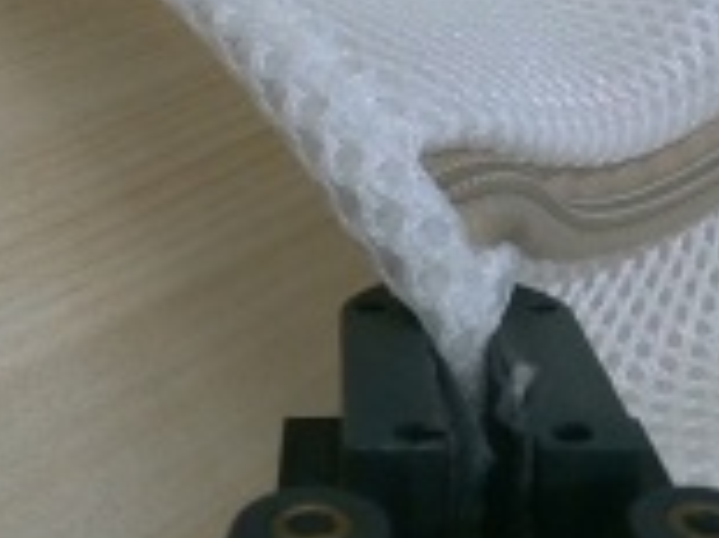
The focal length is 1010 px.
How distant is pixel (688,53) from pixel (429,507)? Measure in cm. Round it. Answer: distance from pixel (429,507) to pixel (688,53) is roughly 11 cm
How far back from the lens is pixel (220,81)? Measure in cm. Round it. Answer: The range from the camera to pixel (220,81) is 15 cm.
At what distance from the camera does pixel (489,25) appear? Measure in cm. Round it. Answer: Pixel (489,25) appears at a camera distance of 16 cm.
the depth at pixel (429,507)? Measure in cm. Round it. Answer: From the lens, pixel (429,507) is about 8 cm away.
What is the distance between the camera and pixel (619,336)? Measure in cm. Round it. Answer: The distance between the lens and pixel (619,336) is 14 cm.
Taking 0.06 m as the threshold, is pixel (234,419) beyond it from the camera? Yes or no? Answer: yes
